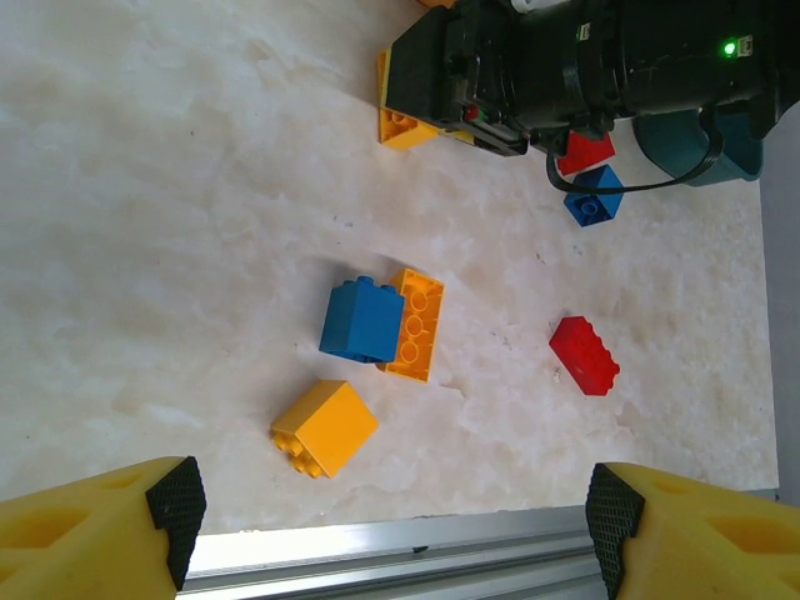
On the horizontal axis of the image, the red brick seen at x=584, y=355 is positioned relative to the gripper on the right.
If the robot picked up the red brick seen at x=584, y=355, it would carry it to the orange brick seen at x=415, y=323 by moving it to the left in the frame.
